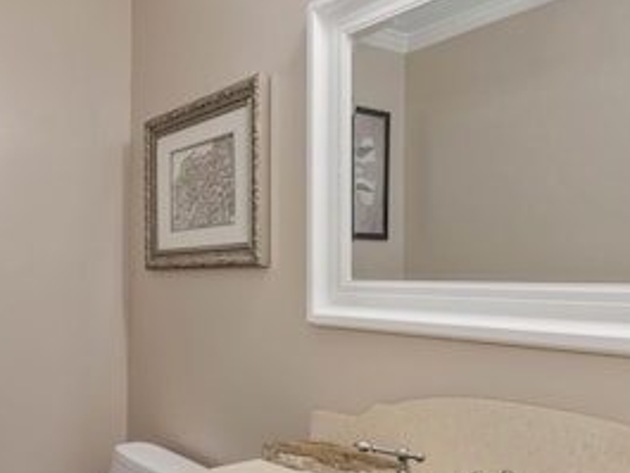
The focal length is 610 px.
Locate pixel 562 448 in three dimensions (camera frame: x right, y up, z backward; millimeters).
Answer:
(390, -359, -1130)

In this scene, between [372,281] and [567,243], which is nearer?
[567,243]

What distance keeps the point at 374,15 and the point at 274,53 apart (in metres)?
0.32

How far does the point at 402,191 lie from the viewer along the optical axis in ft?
4.74

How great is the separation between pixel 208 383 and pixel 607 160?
1.17m

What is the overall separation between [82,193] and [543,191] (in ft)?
4.88

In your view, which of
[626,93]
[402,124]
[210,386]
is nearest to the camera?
[626,93]

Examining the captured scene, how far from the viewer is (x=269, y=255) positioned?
166 cm

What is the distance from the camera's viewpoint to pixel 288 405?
5.20ft

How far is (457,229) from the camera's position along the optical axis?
53.4 inches

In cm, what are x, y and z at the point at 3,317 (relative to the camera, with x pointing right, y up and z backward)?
(-105, -27, -185)

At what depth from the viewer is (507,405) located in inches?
47.2

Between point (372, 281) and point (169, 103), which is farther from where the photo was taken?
point (169, 103)

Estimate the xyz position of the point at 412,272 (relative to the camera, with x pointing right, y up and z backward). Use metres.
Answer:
(0.19, -0.08, -1.41)

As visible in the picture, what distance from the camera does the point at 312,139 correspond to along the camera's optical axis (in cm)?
154

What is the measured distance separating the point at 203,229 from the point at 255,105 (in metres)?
0.40

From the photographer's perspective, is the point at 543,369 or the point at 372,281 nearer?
the point at 543,369

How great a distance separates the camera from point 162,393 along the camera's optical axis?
199 cm

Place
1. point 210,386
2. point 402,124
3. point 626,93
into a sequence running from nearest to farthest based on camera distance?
point 626,93 < point 402,124 < point 210,386

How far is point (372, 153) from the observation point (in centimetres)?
149

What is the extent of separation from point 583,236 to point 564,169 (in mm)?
125

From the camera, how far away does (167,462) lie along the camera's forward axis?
174 cm

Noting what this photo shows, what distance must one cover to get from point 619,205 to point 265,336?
0.86 m
